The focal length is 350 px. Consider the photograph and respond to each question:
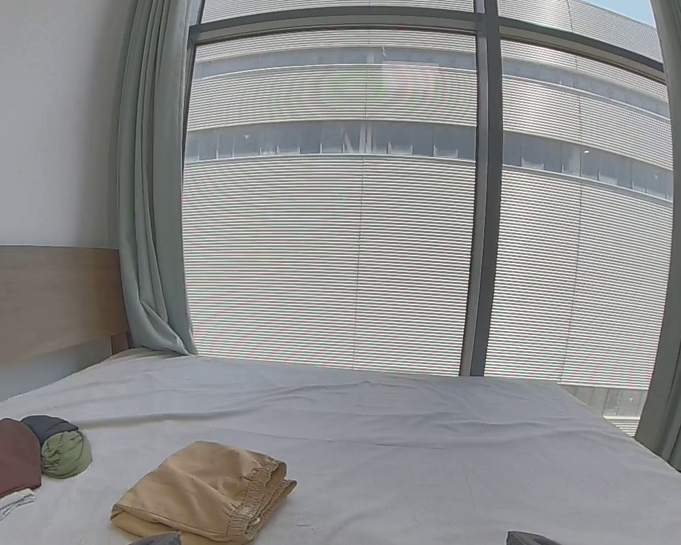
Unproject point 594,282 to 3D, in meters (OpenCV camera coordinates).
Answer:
(1.135, -0.008, 1.388)

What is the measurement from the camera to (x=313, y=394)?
106.1 cm

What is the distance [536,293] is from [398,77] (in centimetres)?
115.1

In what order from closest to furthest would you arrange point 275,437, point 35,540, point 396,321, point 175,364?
point 35,540 < point 275,437 < point 175,364 < point 396,321

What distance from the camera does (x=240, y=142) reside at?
5.287 ft

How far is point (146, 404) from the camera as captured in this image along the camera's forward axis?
868 millimetres

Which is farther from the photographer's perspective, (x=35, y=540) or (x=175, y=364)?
(x=175, y=364)

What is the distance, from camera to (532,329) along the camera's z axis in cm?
141.2

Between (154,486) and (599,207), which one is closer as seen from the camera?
(154,486)

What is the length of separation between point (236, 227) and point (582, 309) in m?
1.589

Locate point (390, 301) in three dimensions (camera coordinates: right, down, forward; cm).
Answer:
(21.8, 12.3, 154.5)

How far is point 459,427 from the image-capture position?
83.3 cm

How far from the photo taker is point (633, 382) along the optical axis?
132.3 centimetres

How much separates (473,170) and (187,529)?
5.417ft

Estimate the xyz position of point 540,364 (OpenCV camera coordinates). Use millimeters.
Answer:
(894, 373, 1399)

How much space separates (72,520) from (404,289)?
1400 mm

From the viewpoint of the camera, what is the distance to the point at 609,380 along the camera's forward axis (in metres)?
1.346

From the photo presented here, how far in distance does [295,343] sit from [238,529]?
1.167 m

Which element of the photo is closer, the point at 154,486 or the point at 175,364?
the point at 154,486

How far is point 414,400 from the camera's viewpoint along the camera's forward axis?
1.034 meters

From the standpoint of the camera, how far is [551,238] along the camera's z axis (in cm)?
142.2

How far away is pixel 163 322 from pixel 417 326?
113.2cm

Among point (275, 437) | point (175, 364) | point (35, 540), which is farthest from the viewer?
point (175, 364)
